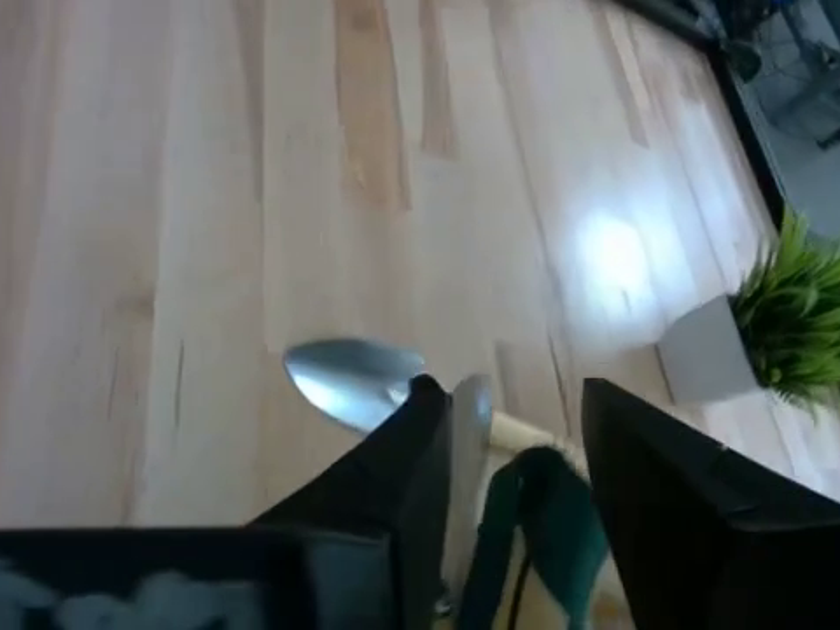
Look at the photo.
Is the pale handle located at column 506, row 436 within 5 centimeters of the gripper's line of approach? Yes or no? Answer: no
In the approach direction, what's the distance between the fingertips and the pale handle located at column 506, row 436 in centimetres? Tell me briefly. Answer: 16.9 centimeters.
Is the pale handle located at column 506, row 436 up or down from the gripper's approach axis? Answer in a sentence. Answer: Move down.
